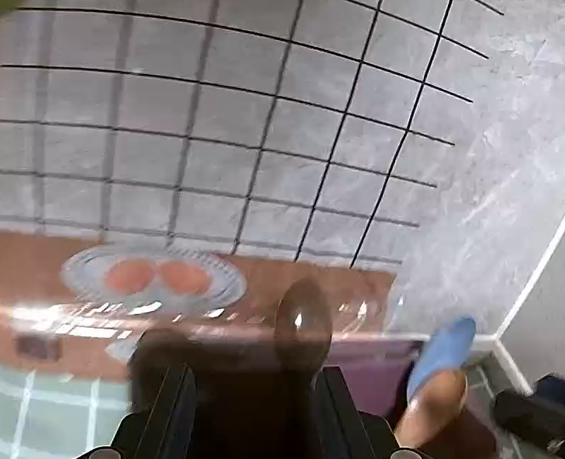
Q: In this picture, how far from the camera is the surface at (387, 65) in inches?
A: about 8.8 in
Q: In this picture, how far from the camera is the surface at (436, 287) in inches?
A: about 12.7 in
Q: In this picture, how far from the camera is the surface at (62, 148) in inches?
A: about 8.3 in
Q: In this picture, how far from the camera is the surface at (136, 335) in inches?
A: about 10.8 in
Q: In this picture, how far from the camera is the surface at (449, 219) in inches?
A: about 11.4 in
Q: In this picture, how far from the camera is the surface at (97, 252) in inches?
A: about 9.7 in
